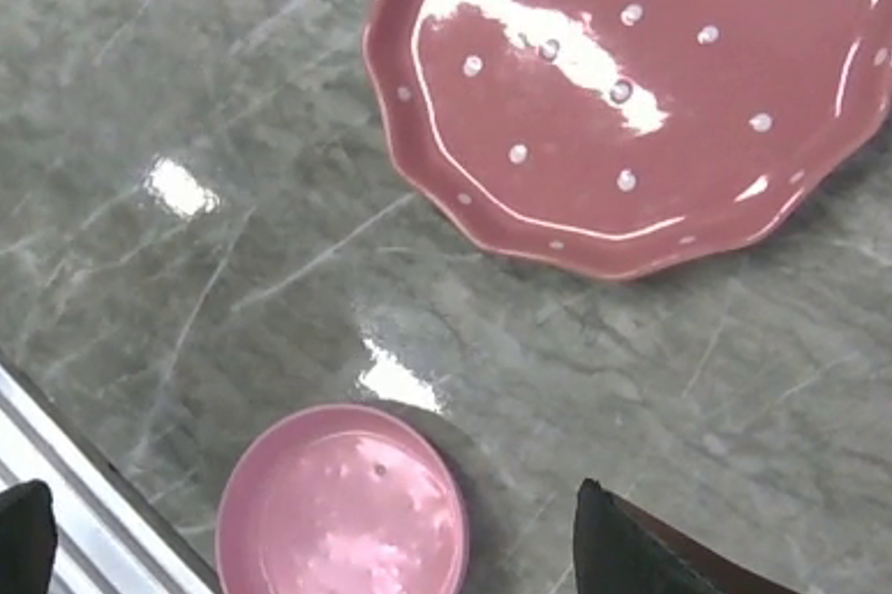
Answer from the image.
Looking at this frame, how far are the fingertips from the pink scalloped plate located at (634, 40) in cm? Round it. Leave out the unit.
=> 27
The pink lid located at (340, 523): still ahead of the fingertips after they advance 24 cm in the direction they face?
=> no
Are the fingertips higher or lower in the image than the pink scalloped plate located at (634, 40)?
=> lower
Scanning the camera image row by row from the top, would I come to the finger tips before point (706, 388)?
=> no
